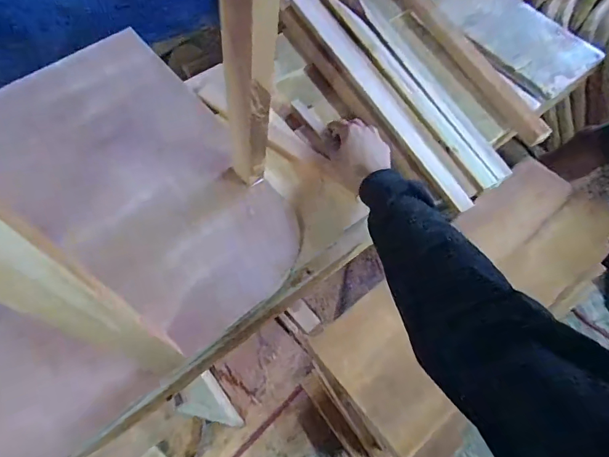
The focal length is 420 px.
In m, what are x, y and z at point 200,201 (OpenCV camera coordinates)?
(-0.146, -0.039, 0.586)

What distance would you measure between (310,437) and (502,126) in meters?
0.935

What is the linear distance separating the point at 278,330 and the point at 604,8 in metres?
1.493

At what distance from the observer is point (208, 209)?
0.575m

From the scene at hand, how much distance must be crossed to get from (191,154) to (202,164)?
25 mm

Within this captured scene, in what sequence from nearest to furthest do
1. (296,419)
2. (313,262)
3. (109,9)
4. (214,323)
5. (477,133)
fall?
(214,323)
(313,262)
(477,133)
(109,9)
(296,419)

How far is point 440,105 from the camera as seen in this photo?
66.8 centimetres

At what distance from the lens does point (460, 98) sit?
2.341 feet

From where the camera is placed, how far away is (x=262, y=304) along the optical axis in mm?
530

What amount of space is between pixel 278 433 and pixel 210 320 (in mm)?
822

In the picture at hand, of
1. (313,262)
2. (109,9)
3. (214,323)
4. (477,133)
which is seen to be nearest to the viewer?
(214,323)

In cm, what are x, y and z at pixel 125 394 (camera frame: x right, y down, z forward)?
(-18.9, 17.3, 45.3)

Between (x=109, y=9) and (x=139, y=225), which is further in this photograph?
(x=109, y=9)

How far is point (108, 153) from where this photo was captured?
0.602 m

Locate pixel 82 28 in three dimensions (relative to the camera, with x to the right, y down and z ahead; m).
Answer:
(-0.395, -0.355, 0.725)

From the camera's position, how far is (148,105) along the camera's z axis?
25.98 inches

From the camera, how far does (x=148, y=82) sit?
0.675 metres

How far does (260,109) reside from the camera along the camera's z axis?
41.4 centimetres

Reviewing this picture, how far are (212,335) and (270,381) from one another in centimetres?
78.5

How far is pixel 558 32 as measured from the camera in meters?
0.784

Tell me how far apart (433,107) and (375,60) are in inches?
5.17

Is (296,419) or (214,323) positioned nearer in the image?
(214,323)

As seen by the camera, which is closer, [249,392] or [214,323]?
[214,323]
